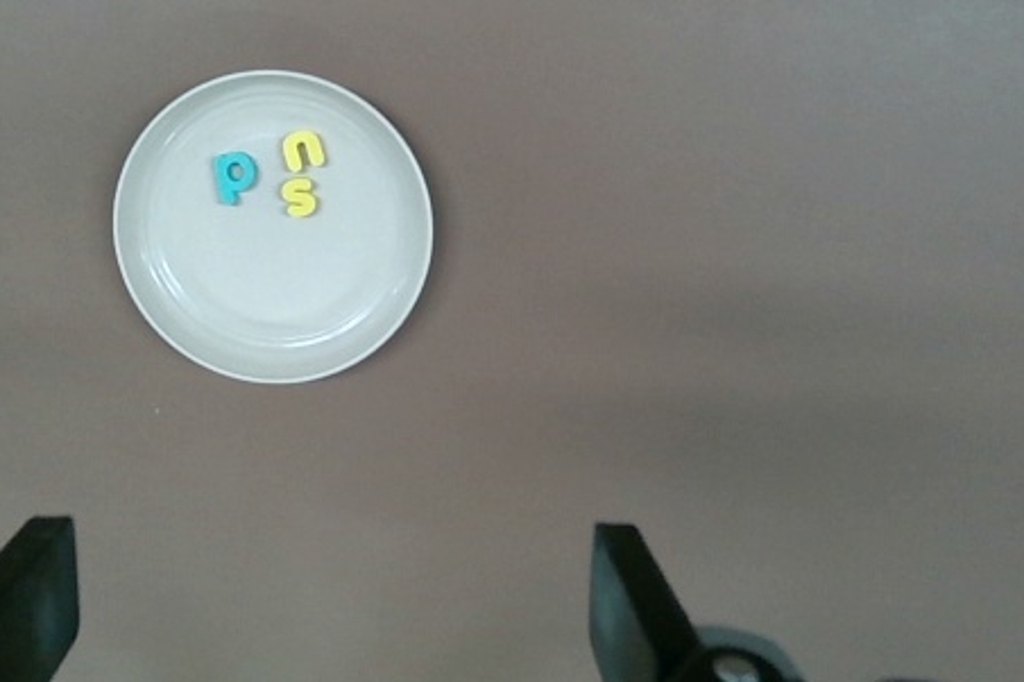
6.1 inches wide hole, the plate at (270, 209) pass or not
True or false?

false

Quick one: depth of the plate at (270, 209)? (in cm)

56.2

